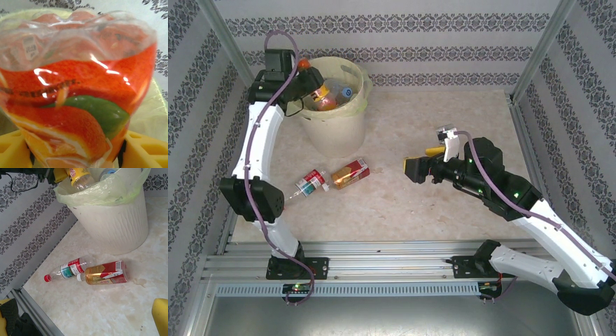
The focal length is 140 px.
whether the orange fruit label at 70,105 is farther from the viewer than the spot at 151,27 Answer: No
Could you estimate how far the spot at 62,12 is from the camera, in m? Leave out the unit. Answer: 0.175
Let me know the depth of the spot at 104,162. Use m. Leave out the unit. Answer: 0.073
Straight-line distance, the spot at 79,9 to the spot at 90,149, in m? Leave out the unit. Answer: 0.332
